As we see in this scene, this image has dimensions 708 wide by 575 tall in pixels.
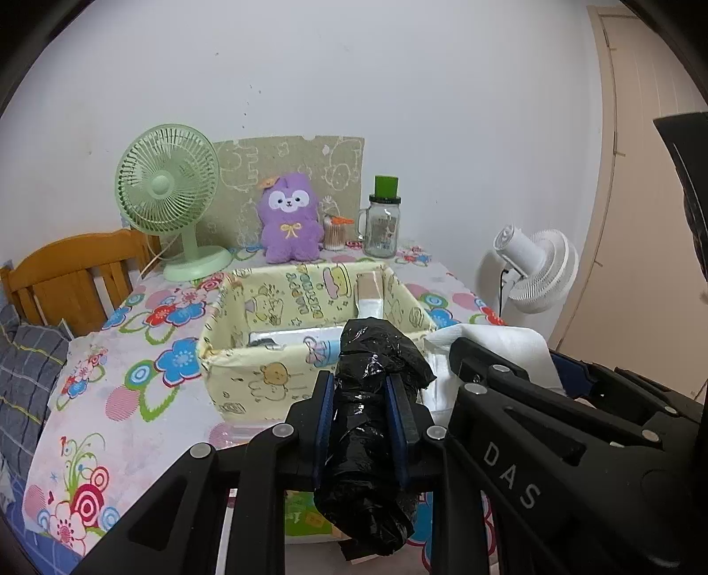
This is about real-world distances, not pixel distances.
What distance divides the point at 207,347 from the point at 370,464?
15.5 cm

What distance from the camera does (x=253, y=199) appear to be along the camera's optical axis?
605mm

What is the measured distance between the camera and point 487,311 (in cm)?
43.4

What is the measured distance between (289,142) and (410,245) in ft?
1.358

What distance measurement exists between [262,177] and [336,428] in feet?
2.124

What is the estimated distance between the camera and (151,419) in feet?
0.698

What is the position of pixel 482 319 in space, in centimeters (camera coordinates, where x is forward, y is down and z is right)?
(41.2, 1.7, 20.6)

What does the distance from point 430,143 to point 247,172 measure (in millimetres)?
483

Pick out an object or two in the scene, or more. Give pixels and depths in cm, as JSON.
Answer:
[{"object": "crumpled black plastic bag roll", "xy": [371, 442], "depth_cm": 9.1}]

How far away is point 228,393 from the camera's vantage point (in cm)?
19.1

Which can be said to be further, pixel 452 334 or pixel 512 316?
pixel 512 316

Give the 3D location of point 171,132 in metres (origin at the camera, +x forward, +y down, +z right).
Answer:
(0.307, -0.302, -0.316)

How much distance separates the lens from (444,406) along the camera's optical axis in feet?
0.433

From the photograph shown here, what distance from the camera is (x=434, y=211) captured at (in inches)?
28.76

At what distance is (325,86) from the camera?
491 millimetres

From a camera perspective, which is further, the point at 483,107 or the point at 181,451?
the point at 483,107

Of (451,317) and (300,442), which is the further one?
(451,317)

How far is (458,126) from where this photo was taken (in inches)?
23.77
